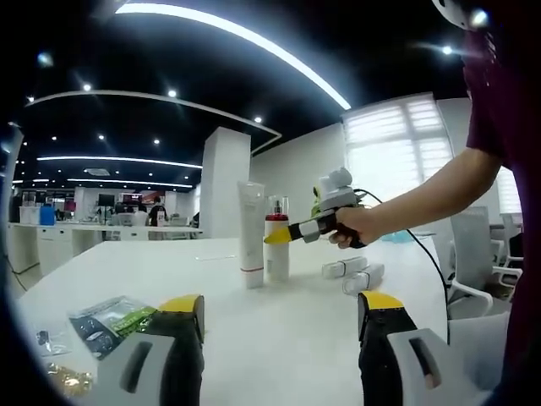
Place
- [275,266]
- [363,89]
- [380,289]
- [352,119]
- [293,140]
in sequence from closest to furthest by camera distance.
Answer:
[380,289] < [275,266] < [363,89] < [352,119] < [293,140]

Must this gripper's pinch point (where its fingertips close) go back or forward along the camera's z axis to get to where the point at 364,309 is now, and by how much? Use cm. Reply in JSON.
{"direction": "back", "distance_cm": 4.0}

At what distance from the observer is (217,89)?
2.095 metres

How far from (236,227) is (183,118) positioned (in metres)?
2.341

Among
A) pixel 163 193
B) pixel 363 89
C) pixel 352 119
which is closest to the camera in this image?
pixel 363 89

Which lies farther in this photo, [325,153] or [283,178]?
[283,178]

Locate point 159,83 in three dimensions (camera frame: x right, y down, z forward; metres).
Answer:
(-1.730, -1.904, 1.637)

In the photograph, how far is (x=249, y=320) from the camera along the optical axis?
176 mm

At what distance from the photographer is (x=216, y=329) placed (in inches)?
5.93

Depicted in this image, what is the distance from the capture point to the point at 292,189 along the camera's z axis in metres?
3.340

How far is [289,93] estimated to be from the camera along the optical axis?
2305 mm

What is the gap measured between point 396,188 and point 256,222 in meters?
2.447

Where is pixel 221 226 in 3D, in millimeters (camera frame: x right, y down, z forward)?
(-950, 206, 2886)

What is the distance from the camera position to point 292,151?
3400mm

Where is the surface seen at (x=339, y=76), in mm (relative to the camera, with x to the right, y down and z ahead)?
(862, -1925, 1851)

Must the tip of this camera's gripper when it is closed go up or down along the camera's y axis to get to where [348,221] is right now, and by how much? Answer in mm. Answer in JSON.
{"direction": "up", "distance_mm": 38}

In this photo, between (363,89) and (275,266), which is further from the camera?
(363,89)

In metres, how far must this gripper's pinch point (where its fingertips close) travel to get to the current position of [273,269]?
0.202

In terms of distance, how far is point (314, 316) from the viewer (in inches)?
7.31

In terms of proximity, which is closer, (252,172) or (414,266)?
(414,266)

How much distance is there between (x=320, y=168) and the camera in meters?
2.921

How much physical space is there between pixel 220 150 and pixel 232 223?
51.69 inches

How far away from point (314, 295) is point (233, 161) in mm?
3143

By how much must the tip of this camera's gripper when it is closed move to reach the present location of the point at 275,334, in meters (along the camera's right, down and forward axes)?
(0.000, 0.071, 0.026)

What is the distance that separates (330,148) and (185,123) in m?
2.780

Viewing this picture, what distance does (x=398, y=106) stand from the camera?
6.273 ft

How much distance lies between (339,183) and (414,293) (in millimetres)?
238
